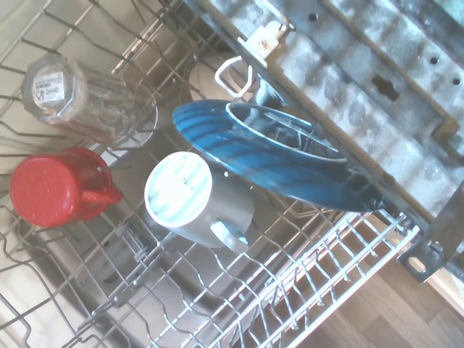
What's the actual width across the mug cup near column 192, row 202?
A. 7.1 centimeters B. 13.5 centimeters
A
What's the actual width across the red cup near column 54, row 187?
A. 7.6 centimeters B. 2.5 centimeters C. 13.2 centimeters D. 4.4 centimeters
A
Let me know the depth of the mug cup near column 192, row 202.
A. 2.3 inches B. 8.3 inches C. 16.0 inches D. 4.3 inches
C
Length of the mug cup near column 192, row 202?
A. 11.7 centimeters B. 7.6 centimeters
A
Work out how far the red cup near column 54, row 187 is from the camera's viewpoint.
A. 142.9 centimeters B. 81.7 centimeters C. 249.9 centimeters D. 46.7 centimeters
D
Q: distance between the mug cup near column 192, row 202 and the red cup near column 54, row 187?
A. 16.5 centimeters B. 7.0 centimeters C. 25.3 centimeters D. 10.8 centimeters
A
